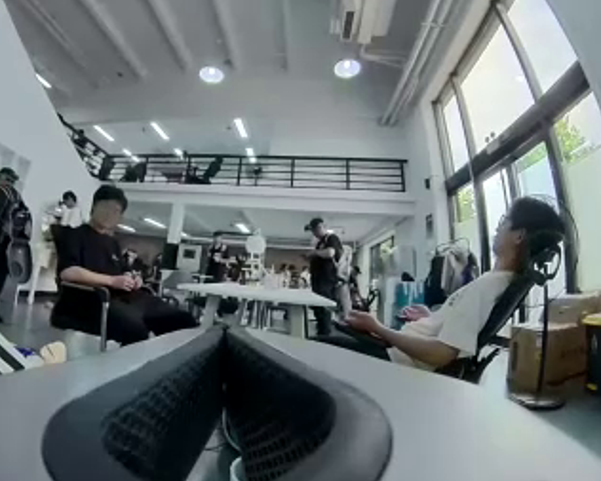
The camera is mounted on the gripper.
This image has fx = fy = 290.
Q: Compute the depth difference, point (219, 86) minus point (27, 113). Report lengths in feet.
A: 11.9 ft more distance.
Q: closer to camera: point (116, 158) or point (183, 8)?
A: Point (183, 8) is closest.
Q: How far is point (463, 90) from me, looking through this camera? Report lengths in feet.
A: About 14.4 ft from the camera.
